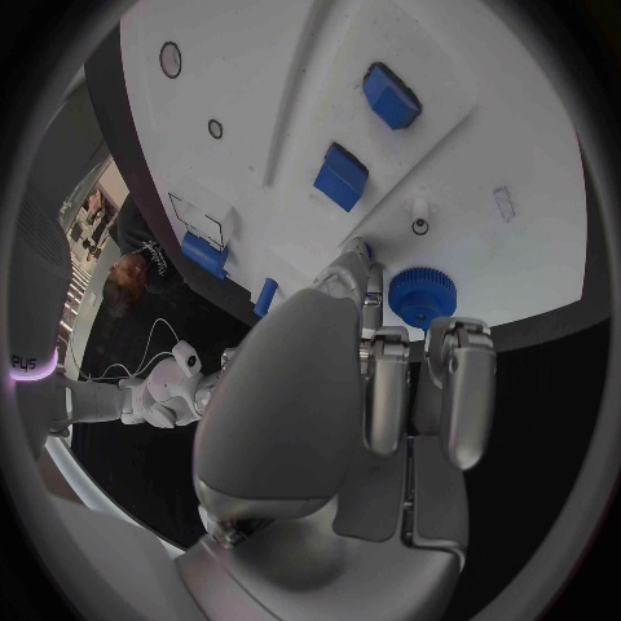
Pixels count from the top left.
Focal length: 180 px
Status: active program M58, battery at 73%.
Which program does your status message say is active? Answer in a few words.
Program M58
Can you measure the blue gear seen at [415, 296] to the surface at [267, 291]? Use millimeters.
approx 157 millimeters
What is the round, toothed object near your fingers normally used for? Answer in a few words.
Transmitting rotation between machine parts
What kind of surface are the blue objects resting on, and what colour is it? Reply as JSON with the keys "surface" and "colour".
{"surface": "table", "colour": "white"}
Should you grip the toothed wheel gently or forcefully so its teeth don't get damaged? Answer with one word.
Gently
How far back from the lens is the blue gear seen at [415, 296]? Use millimeters.
The depth is 125 millimeters.
Depth estimate for the surface at [177, 255], please. Use millimeters.
Around 361 millimeters.
More than 230 millimeters between the camera and the surface at [225, 236]? Answer yes or no.
No.
